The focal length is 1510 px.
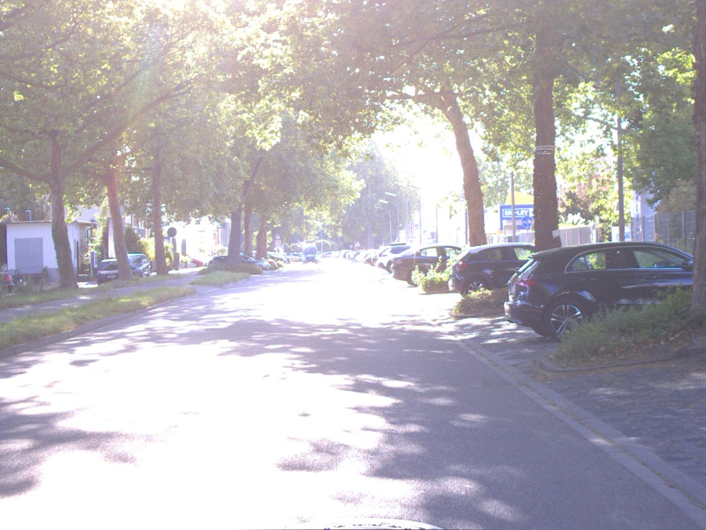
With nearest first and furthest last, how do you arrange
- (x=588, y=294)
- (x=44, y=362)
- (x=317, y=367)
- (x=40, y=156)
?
(x=317, y=367) < (x=44, y=362) < (x=588, y=294) < (x=40, y=156)

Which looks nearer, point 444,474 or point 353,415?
point 444,474

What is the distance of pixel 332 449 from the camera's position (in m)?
11.0

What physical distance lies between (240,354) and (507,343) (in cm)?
409

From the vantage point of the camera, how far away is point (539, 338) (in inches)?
873

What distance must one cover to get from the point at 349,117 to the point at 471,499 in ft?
85.8

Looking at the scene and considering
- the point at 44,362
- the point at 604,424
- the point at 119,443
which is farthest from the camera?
the point at 44,362

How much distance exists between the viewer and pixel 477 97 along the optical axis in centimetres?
4458

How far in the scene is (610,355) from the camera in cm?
1735

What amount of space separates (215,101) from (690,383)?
48430mm

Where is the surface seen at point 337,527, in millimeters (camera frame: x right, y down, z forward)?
(-80, 1374, 7973)

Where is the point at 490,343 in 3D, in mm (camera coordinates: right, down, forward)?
(2028, 1161, 22410)

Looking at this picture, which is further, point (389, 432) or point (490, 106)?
point (490, 106)

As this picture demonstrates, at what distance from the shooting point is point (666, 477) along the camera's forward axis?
9.68m

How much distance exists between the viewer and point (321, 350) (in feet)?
70.2

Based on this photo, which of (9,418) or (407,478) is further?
(9,418)

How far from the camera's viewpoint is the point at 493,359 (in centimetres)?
1966

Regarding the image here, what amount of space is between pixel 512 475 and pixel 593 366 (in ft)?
24.5

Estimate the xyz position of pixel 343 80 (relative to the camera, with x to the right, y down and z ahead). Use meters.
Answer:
(-0.21, -4.17, 34.40)

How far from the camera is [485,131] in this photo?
47793mm

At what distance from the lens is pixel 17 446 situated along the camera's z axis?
37.8ft

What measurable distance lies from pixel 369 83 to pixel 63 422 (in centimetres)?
2297

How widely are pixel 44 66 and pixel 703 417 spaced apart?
36852 millimetres
